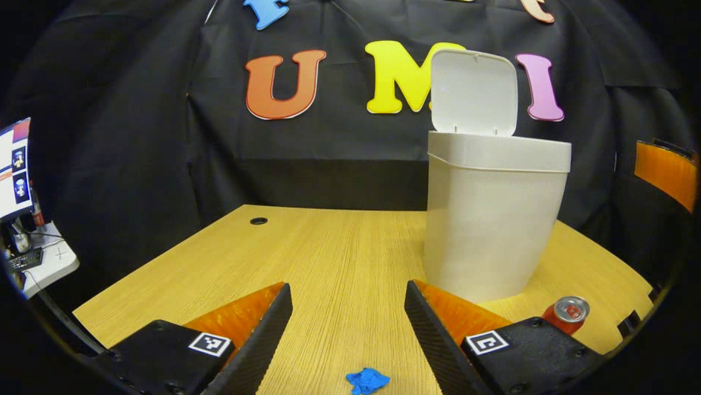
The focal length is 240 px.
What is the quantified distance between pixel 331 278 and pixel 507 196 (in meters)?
0.31

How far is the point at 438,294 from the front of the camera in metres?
0.12

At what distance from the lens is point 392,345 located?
233 millimetres

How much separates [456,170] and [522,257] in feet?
0.60

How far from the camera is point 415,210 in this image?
0.74 meters

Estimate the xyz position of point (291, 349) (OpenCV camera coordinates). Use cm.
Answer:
(-7.0, 20.8, 22.3)

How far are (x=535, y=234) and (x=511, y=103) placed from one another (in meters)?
0.29

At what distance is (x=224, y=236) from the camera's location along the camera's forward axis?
0.54m

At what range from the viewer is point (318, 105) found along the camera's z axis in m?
0.69

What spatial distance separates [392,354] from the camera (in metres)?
0.22

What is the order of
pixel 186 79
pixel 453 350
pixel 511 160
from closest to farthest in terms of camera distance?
pixel 453 350 < pixel 511 160 < pixel 186 79

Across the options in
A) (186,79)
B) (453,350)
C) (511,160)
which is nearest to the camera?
(453,350)

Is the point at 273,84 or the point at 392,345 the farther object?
the point at 273,84

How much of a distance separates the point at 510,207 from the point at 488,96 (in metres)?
0.26

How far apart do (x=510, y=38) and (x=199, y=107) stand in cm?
125.5

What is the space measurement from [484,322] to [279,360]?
23.5 centimetres

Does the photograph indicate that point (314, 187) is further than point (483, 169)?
Yes

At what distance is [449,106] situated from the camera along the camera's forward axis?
1.233 ft

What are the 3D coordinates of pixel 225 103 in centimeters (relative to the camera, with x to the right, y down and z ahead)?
(-43.9, -37.0, 68.8)

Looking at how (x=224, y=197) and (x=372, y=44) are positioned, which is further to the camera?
(x=224, y=197)

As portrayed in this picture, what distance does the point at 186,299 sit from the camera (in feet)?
0.92

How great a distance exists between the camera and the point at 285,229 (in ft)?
1.94

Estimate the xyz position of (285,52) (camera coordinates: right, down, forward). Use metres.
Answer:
(-0.229, -0.567, 0.658)
